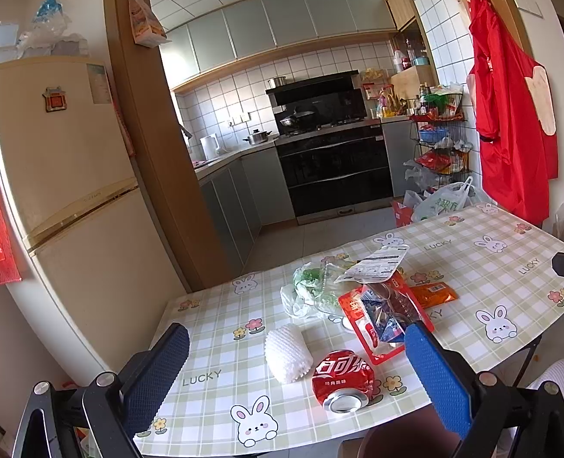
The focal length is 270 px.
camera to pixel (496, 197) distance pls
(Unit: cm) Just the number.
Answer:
98.9
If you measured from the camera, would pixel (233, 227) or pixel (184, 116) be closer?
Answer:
pixel (233, 227)
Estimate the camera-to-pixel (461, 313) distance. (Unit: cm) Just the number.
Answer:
43.2
